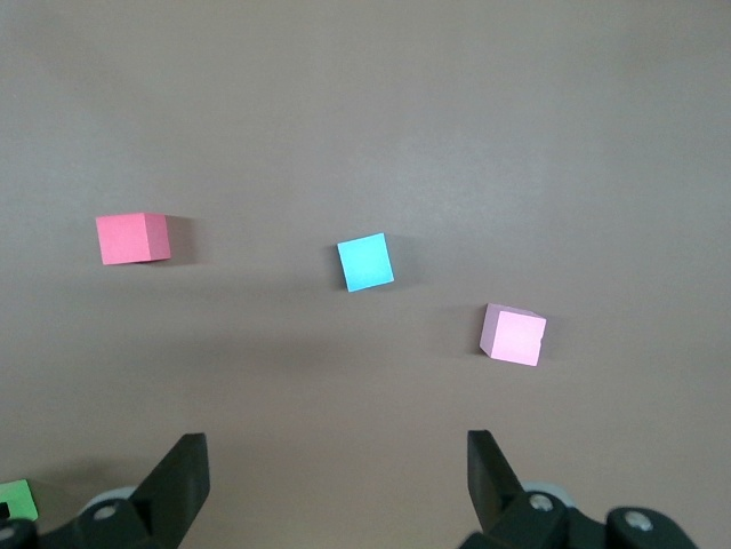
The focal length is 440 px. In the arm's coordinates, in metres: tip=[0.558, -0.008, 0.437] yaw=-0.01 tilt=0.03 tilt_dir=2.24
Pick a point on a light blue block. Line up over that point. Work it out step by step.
Light blue block: at (366, 262)
Spot straight below the gripper: (364, 291)
Error right in the image ~ 0.005 m
Error up in the image ~ 0.042 m
Image right, in the arm's axes = (cos(yaw), sin(yaw)) = (cos(-0.01), sin(-0.01)) = (1.000, -0.010)
Image up, in the arm's axes = (-sin(yaw), cos(yaw)) = (0.010, 1.000)
Move = error right * image right + error up * image up = 0.005 * (1.000, -0.010) + 0.042 * (0.010, 1.000) = (0.005, 0.042) m
New position = tip + move = (0.558, -0.008) + (0.005, 0.042) = (0.563, 0.034) m
Length of the move = sqrt(0.005**2 + 0.042**2) = 0.042 m
Lined up to begin with (within 0.02 m)? 0.042 >= 0.02, so no
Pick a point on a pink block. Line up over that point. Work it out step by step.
Pink block: at (513, 333)
Spot straight below the gripper: (364, 291)
Error right in the image ~ 0.187 m
Error up in the image ~ -0.049 m
Image right, in the arm's axes = (cos(yaw), sin(yaw)) = (cos(-0.01), sin(-0.01)) = (1.000, -0.010)
Image up, in the arm's axes = (-sin(yaw), cos(yaw)) = (0.010, 1.000)
Move = error right * image right + error up * image up = 0.187 * (1.000, -0.010) + (-0.049) * (0.010, 1.000) = (0.187, -0.051) m
New position = tip + move = (0.558, -0.008) + (0.187, -0.051) = (0.745, -0.059) m
Length of the move = sqrt(0.187**2 + (-0.051)**2) = 0.194 m
Lined up to begin with (within 0.02 m)? 0.194 >= 0.02, so no
